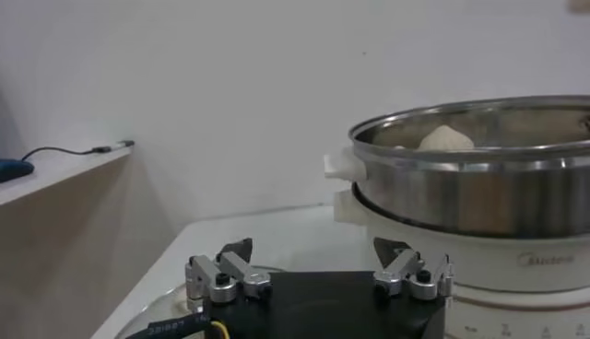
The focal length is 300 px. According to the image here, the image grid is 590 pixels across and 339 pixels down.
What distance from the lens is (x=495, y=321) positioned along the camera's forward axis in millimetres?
258

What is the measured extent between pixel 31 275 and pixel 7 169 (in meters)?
0.51

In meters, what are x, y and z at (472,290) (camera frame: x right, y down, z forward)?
(0.152, 0.103, 0.262)

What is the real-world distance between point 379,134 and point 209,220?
1.598 feet

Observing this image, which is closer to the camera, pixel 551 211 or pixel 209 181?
pixel 551 211

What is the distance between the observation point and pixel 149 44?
63.2cm

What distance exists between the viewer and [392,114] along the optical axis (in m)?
0.45

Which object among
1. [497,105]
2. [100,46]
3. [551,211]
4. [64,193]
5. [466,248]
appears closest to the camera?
[551,211]

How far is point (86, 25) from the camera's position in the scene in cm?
62.7

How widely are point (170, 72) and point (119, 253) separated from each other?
489 millimetres

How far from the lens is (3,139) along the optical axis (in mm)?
705

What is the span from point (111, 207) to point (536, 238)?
0.83 metres

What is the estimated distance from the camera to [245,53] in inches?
24.84

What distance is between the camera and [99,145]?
0.70 meters

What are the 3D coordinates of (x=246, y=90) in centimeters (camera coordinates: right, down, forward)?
(-11.1, -17.6, 65.3)

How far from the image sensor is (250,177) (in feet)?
2.34

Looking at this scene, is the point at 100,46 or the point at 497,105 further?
the point at 100,46

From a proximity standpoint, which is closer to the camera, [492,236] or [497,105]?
[492,236]

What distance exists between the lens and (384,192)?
0.964 ft

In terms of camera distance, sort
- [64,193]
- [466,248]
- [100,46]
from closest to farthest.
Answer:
[466,248], [100,46], [64,193]

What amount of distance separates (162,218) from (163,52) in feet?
1.28

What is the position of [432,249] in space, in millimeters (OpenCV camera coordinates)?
(121, 69, 270)

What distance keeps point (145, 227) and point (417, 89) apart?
0.72m
